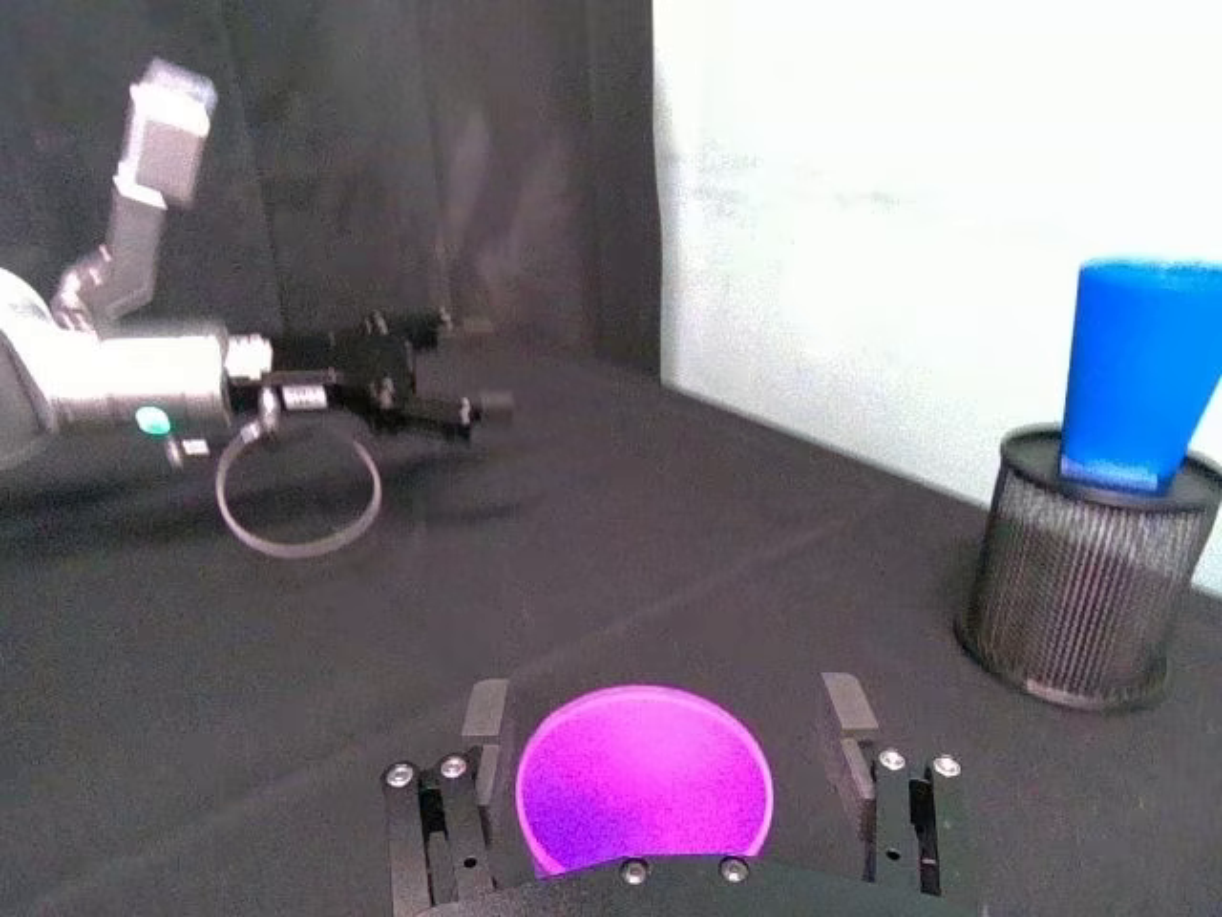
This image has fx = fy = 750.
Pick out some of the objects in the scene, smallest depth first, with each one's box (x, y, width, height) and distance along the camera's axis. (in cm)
blue cup: [1062, 260, 160, 233]; 28.8 cm
black mesh basket: [957, 428, 265, 283]; 30.2 cm

